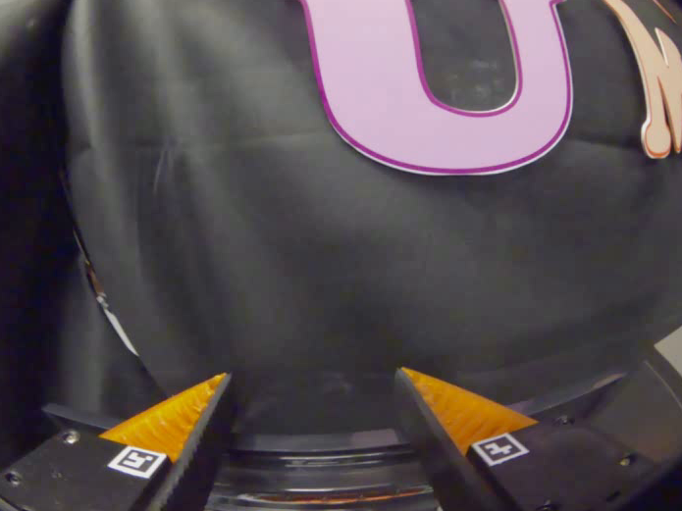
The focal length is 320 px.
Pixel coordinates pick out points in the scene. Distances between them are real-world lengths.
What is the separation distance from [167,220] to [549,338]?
1.681ft

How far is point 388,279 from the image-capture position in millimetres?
362

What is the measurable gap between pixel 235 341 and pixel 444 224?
0.954ft

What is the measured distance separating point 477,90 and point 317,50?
0.549 ft

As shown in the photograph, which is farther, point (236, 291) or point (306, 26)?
point (236, 291)

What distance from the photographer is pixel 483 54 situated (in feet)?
0.791

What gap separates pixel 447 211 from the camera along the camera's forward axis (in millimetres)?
332

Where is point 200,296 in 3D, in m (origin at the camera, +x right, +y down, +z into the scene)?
(-0.156, 0.054, 0.334)

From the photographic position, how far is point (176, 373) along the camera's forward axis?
322 mm

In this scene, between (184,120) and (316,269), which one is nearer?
(184,120)

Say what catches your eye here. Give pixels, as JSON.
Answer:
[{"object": "washing machine", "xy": [329, 483]}]

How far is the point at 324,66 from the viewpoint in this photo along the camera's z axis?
26.5cm

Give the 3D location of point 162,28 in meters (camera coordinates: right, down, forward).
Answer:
(-0.177, -0.269, 0.208)

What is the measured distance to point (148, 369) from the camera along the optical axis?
1.017 ft

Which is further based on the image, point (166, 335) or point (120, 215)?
point (166, 335)

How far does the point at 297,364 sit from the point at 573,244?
39.2 centimetres

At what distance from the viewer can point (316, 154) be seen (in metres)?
0.312

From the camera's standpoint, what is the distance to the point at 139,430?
8.0 cm
